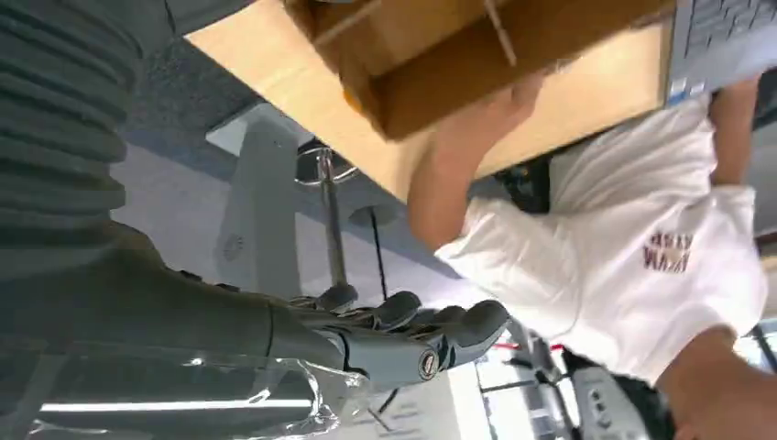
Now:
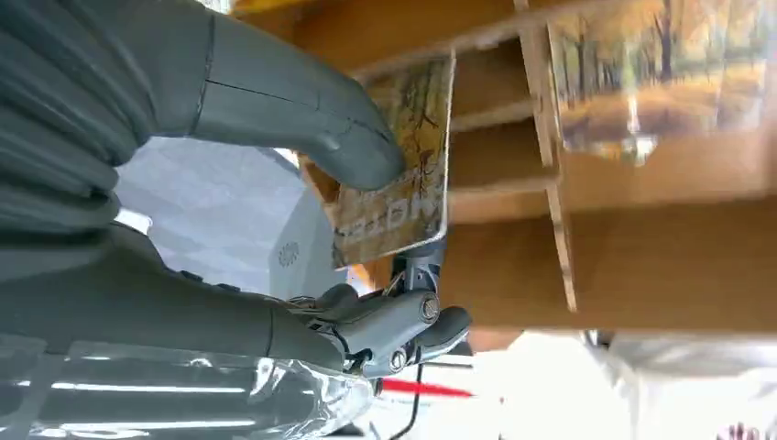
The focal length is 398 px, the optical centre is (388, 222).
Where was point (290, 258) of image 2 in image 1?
[235, 253]
